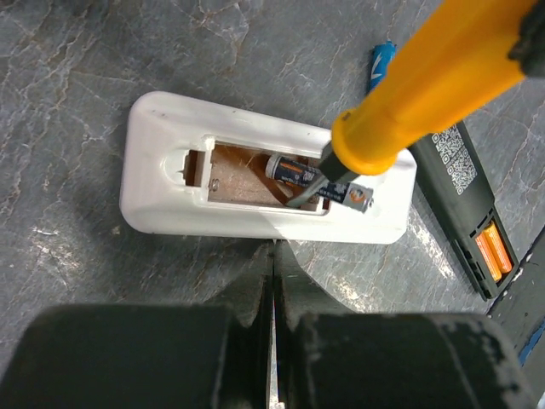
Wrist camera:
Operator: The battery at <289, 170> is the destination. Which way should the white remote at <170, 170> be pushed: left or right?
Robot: right
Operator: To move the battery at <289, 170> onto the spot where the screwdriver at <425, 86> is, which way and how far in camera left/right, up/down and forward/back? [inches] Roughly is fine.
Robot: right: 1 inch / up: 0 inches / back: 3 inches
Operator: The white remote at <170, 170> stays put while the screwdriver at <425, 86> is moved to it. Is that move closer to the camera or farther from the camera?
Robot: farther
